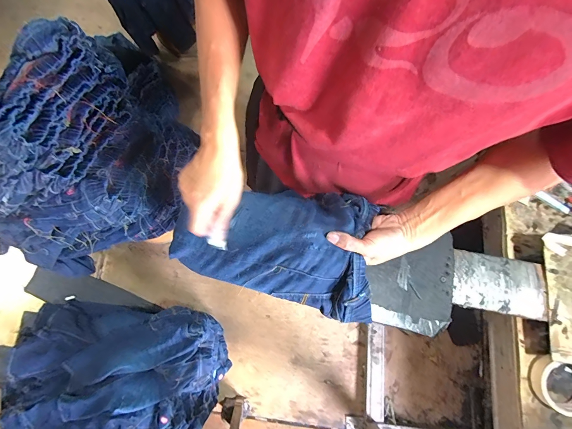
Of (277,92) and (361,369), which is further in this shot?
(361,369)

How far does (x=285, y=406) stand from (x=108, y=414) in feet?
2.201

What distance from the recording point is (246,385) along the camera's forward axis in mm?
1297

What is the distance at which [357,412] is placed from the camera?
1.287 meters

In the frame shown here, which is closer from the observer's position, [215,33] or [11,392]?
[215,33]

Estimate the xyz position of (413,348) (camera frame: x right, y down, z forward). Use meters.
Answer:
(0.564, 0.596, 1.358)

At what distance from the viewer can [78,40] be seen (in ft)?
1.940

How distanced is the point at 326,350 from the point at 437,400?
0.489m

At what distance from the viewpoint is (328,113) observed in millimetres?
344

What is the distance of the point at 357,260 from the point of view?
450mm

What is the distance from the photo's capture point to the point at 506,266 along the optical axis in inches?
21.63

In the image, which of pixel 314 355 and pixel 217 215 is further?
pixel 314 355

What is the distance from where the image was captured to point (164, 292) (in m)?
1.359

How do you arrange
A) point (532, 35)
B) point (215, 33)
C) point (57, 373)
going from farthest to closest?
point (57, 373) > point (215, 33) > point (532, 35)

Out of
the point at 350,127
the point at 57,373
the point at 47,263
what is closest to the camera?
the point at 350,127

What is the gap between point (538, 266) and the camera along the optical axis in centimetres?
55.2

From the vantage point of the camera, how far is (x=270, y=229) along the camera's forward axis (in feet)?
1.595

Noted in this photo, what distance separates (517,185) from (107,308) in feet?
4.737

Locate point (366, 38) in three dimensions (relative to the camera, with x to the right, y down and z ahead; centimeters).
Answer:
(6.6, -14.7, 24.7)

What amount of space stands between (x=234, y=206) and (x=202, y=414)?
2.970 feet

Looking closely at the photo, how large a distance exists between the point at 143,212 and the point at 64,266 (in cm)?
48.1

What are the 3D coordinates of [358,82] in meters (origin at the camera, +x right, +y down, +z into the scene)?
(0.068, -0.126, 0.281)

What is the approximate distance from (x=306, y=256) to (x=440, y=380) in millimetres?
1241
